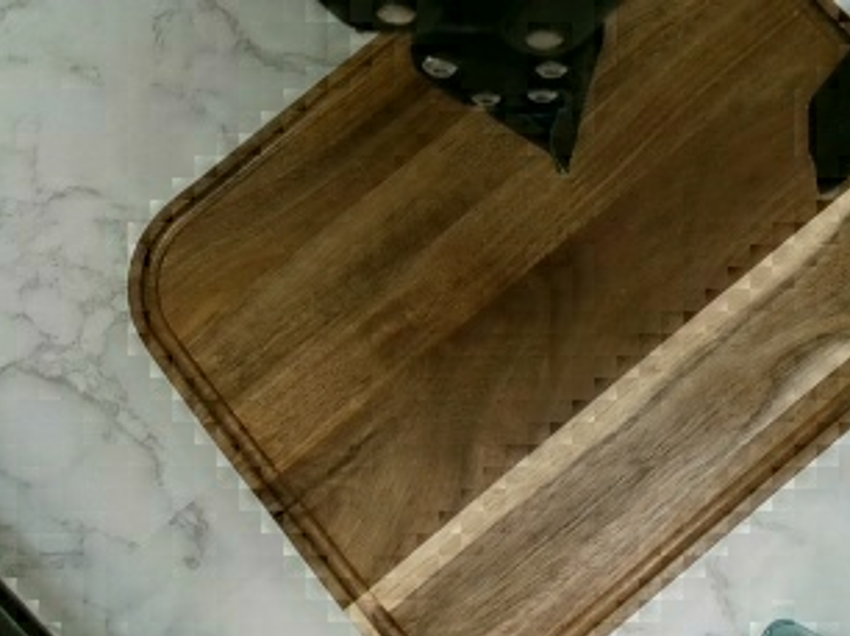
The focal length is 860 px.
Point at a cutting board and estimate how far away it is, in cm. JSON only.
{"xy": [509, 362], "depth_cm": 43.4}
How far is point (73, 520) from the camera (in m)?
0.443
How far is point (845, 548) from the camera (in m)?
0.427
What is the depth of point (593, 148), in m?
0.450
